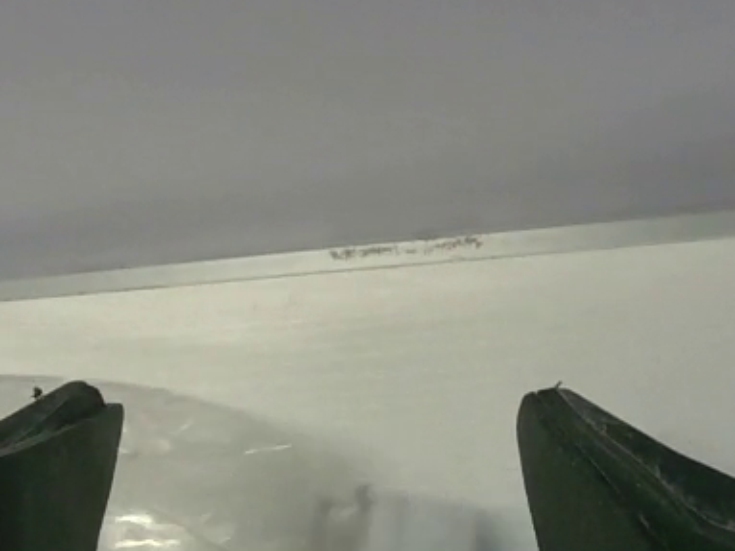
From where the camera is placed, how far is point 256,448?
0.204 meters

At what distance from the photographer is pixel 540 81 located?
16.5 centimetres

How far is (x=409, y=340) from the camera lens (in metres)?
0.207

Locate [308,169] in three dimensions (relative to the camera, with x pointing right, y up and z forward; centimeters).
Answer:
(-1.4, 2.4, 19.4)

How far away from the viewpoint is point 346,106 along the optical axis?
172mm

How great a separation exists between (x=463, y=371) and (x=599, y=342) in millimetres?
32

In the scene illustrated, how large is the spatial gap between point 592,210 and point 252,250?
0.294 feet

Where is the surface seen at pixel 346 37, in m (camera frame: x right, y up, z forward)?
(-0.004, 0.044, 0.155)

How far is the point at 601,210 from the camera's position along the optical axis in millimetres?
207

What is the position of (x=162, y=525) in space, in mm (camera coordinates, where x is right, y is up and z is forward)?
(-51, -62, 202)

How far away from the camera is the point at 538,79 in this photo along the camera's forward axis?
164 mm

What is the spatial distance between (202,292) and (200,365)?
0.071 feet

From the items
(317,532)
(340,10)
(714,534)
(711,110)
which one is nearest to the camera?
(714,534)

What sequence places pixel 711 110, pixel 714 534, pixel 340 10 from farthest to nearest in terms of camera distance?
pixel 711 110 > pixel 340 10 > pixel 714 534

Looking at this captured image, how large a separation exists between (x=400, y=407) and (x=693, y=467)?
0.332 feet

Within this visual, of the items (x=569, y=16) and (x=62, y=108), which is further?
(x=62, y=108)

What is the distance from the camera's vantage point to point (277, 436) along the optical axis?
20.4cm

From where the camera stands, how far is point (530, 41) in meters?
0.155

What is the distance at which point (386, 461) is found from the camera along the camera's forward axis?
0.195 metres

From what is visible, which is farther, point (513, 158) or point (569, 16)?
point (513, 158)

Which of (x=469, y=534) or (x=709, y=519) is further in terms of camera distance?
(x=469, y=534)

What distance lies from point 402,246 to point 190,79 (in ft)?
0.248

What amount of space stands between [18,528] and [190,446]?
10.7cm
